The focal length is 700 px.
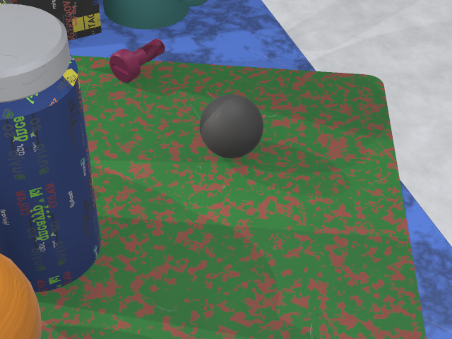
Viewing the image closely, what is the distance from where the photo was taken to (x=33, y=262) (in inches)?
13.29

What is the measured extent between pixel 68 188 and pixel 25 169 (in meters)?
0.028

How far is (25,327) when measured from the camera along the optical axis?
11.30 inches

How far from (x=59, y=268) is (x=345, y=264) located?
0.151 m

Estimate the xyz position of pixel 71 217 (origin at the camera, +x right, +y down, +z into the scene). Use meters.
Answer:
(-0.073, 0.023, 0.332)

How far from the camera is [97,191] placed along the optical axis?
0.417 m

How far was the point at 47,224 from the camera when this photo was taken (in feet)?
1.065

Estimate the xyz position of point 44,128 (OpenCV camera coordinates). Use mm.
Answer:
(-76, -17, 291)

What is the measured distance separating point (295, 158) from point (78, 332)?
0.582ft

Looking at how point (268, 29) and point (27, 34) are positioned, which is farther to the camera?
point (268, 29)

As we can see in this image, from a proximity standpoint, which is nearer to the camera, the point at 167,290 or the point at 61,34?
the point at 61,34

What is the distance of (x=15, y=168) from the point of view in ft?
0.975

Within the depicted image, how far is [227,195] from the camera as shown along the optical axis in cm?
41.8

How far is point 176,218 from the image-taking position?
1.320ft

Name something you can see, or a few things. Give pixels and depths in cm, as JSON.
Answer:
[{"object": "ball", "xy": [231, 126], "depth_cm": 41.5}]

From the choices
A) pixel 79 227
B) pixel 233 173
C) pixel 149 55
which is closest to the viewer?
pixel 79 227

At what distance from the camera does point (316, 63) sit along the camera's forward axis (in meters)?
1.628

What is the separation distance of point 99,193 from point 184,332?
11.2 cm
